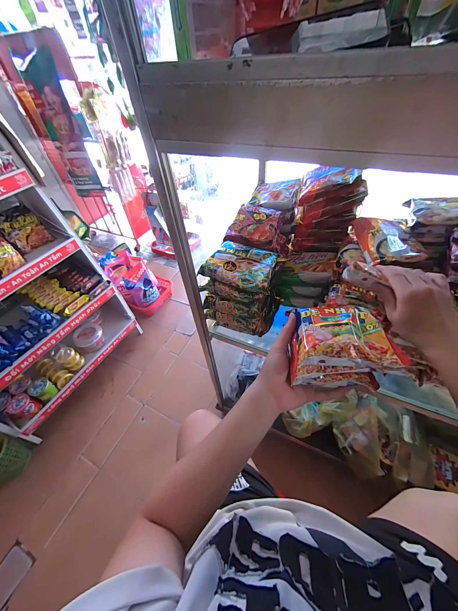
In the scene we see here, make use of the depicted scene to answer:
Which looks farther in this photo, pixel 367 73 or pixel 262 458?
pixel 262 458

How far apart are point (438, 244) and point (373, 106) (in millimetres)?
542

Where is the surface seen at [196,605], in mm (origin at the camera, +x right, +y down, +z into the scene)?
(-29, 268, 210)

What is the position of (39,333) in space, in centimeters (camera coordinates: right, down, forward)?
(-78.8, 11.4, 97.6)

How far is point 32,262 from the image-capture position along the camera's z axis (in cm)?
92.0

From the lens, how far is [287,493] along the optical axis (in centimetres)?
90.3

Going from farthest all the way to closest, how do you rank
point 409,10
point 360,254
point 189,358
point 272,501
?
point 189,358 > point 360,254 > point 272,501 > point 409,10

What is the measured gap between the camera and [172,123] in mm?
275

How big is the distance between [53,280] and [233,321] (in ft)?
3.482

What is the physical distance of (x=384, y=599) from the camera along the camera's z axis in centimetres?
28.4

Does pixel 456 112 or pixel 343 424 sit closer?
pixel 456 112

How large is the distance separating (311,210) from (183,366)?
1.073 metres

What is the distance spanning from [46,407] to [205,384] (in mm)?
734

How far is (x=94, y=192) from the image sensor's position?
1968mm

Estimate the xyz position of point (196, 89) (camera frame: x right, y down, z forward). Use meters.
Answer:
(-0.033, -0.221, 0.241)

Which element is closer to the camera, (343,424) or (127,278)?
(343,424)

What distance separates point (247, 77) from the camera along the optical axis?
21.6 centimetres

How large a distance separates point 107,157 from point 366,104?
205.0 cm

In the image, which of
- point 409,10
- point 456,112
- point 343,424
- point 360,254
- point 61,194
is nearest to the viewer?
point 456,112

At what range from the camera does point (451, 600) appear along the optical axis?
259 millimetres

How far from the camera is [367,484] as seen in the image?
0.864 m

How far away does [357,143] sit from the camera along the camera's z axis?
216 millimetres

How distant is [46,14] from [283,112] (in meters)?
2.649
